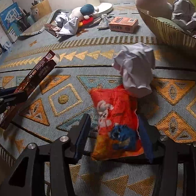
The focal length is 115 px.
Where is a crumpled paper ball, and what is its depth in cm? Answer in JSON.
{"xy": [135, 68], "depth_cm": 11.1}
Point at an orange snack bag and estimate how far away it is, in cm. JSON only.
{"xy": [117, 122], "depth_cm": 10.1}
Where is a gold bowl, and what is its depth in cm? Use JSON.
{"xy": [195, 52], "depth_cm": 10.3}
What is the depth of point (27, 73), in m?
0.22
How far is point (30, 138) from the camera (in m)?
0.13
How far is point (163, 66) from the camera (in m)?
0.16
